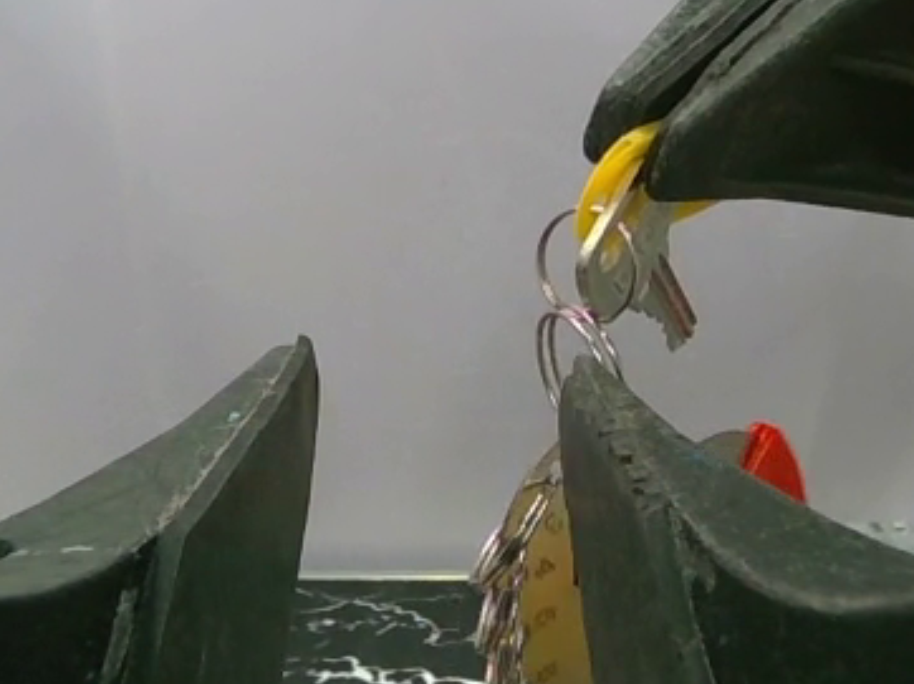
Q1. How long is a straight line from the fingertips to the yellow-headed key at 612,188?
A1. 0.039 metres

